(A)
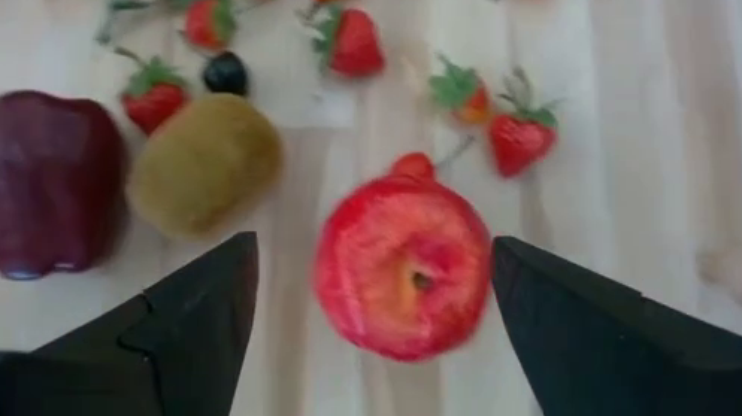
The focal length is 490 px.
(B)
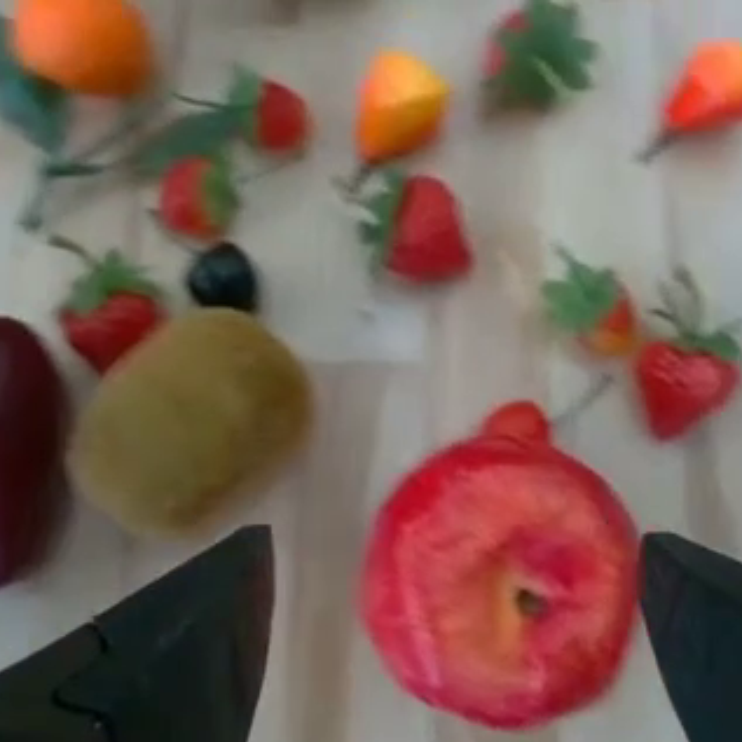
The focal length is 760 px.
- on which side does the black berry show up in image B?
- Left.
